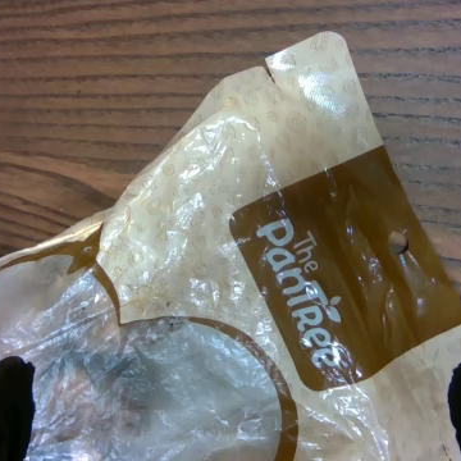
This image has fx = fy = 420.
How much farther forward along the gripper's axis is the snack bag at (236, 322) than the fingertips? In cm, please. No need to be exact. Spell it out.
Five centimetres.
